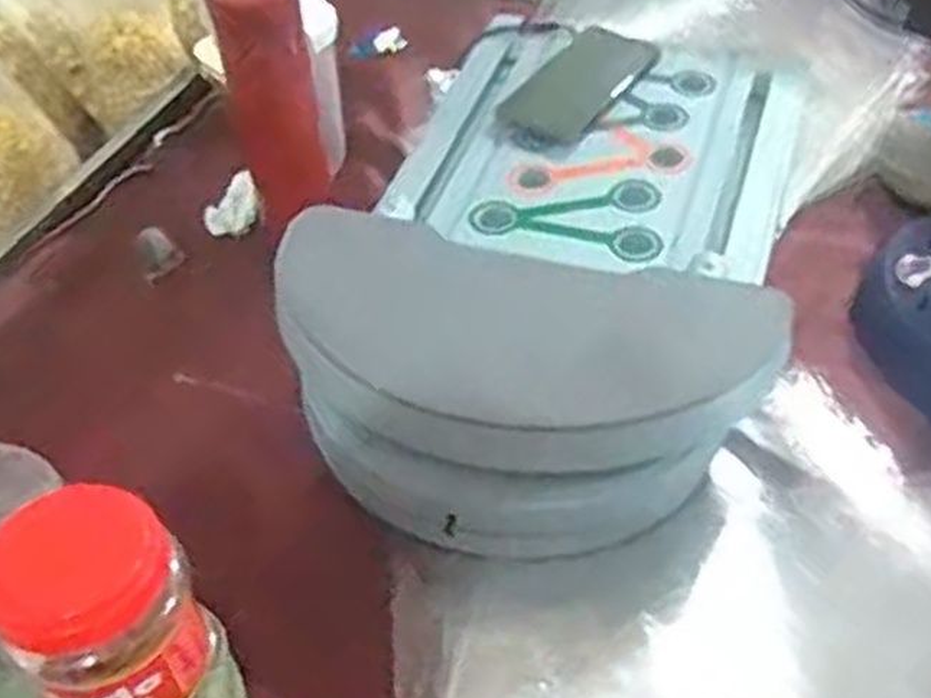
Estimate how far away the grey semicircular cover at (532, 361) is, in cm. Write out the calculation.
Edges: (274, 257), (790, 355)
Real span ≈ 33.0 cm
Span in pixels = √((790 - 274)² + (355 - 257)²) = 525 px
Focal length ≈ 1040 px
Distance from the camera = focal length · real span / span in pixels = 1040 · 33.0 / 525 = 65.4 cm
